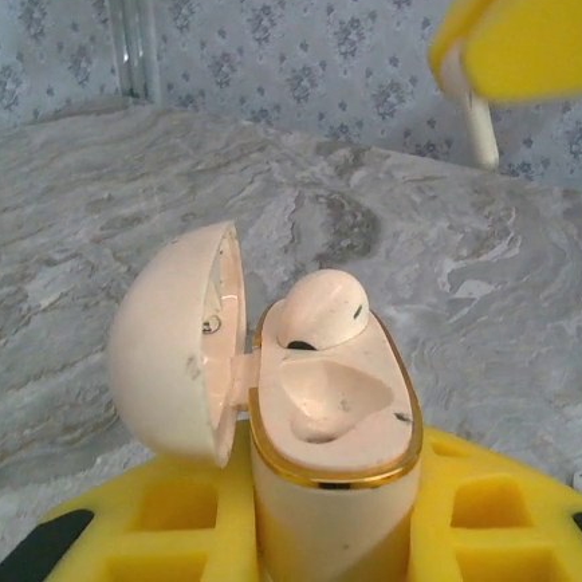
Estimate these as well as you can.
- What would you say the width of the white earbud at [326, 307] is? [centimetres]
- 1.2 centimeters.
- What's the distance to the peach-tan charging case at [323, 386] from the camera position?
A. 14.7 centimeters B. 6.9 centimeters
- B
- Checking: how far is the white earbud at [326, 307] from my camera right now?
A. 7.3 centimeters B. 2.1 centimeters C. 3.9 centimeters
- A
